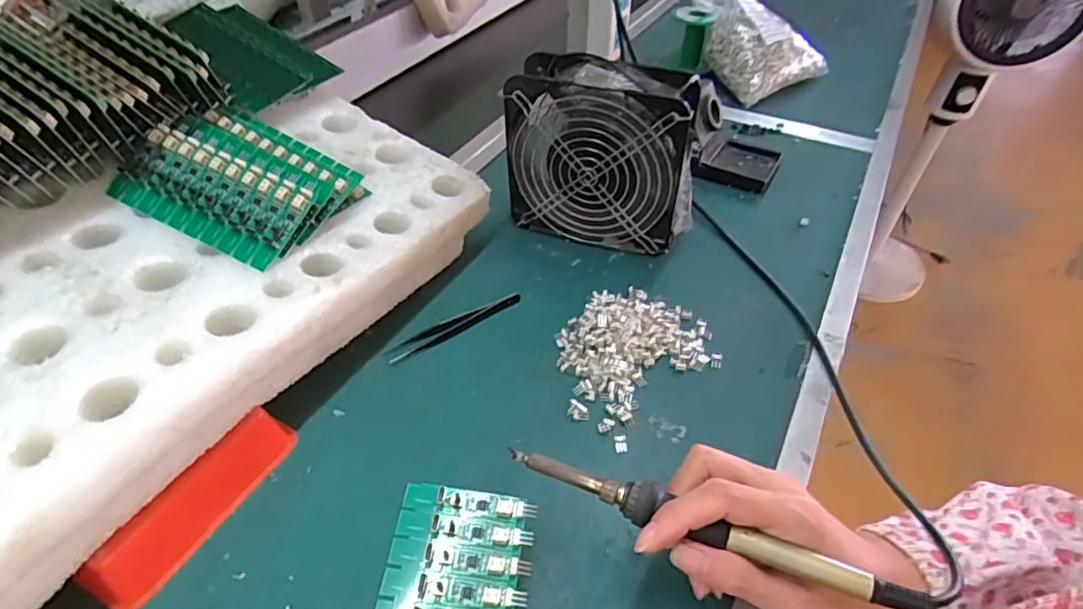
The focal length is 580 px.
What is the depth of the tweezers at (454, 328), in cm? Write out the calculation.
Opposite edges: (389, 359), (520, 294)
Physical size across the view ≈ 11.8 cm
Apparent size = √((520 − 389)² + (359 − 294)²) = 146 px
Distance from the camera = focal length × physical size / apparent size = 580 × 11.8 / 146 = 46.9 cm
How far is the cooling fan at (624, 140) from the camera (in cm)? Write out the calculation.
Opposite edges: (505, 123), (722, 123)
Physical size across the view ≈ 18.8 cm
Apparent size = 722 − 505 = 217 px
Distance from the camera = focal length × physical size / apparent size = 580 × 18.8 / 217 = 50.2 cm
